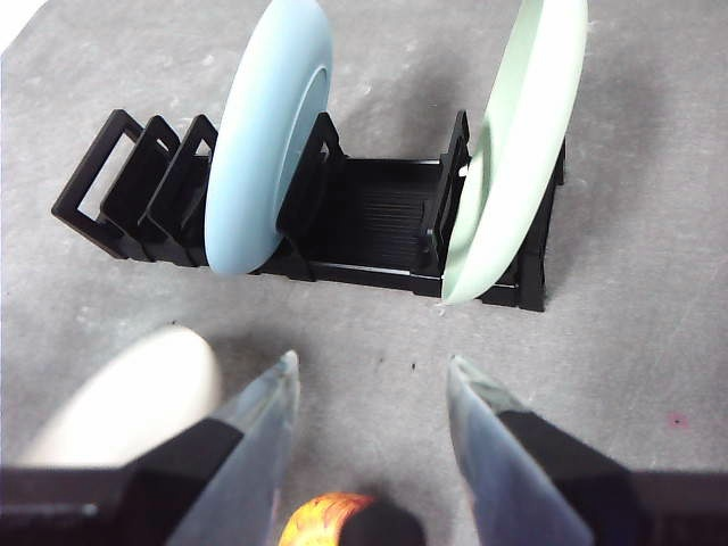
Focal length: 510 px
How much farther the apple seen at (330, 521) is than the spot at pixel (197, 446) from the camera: 18 cm.
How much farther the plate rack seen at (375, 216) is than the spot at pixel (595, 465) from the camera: 35 cm.
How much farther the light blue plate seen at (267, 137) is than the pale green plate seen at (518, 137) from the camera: 7 cm.
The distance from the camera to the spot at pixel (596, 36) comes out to 45 cm.
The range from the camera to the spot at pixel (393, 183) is 44 cm.
